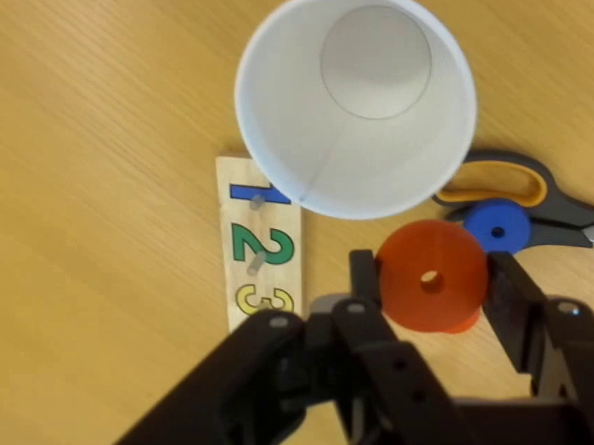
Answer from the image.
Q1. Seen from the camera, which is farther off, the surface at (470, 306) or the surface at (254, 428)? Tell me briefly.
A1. The surface at (470, 306), by depth.

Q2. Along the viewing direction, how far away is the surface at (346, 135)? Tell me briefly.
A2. Approximately 26.5 cm.

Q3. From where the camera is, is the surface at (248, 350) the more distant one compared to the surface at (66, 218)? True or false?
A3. false

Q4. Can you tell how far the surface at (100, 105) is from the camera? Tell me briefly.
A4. Maybe 33.4 cm.

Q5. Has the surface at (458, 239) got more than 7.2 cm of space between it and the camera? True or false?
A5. true

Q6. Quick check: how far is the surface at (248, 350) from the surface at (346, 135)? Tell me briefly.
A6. Best guess: 17.5 cm.

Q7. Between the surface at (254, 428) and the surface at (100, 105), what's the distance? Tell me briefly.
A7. Estimated: 27.9 cm.

